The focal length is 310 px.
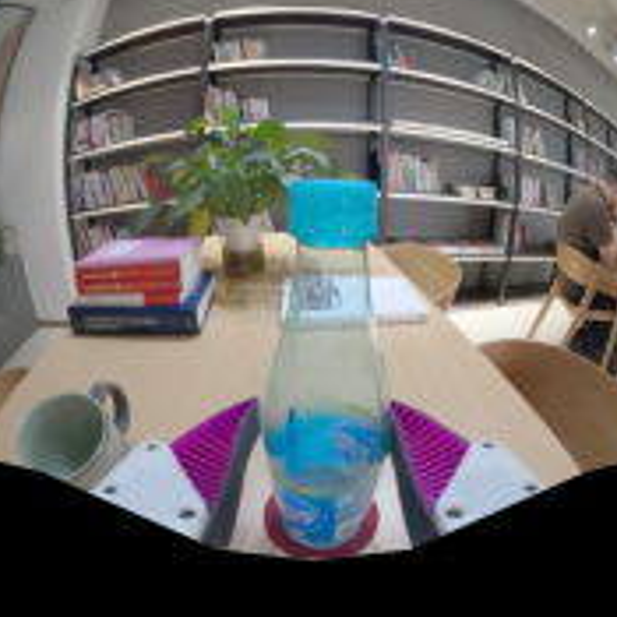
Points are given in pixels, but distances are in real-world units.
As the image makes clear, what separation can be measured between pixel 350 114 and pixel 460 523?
7.166 feet

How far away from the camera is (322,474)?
0.124 metres

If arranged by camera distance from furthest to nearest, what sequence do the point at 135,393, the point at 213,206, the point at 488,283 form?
the point at 488,283 > the point at 213,206 > the point at 135,393

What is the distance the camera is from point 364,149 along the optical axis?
6.185ft

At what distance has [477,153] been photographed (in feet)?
6.273

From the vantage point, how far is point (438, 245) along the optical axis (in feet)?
6.703

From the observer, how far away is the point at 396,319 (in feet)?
1.572

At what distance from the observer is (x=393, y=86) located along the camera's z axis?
166.2cm

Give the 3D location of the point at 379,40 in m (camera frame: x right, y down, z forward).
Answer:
(0.475, -1.800, 1.442)

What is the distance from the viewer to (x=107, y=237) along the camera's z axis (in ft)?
5.971

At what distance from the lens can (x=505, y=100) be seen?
1486mm

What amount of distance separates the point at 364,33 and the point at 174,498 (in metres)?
2.458

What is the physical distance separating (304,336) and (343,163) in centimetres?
207.2

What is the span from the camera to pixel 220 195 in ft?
1.556

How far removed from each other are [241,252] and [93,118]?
192.8cm

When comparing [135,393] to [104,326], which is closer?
[135,393]

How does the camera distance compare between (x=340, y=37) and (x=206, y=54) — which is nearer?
(x=206, y=54)

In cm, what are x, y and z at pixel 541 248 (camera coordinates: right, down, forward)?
(224.5, -52.3, 229.7)

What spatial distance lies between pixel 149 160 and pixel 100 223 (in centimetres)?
179.2

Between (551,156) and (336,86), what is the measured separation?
2120mm

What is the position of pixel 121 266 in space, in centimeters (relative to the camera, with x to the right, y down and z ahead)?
(-28.6, -5.8, 40.6)

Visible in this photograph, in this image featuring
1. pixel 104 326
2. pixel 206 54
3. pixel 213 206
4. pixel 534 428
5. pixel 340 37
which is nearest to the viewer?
pixel 534 428

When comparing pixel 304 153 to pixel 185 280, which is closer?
pixel 185 280
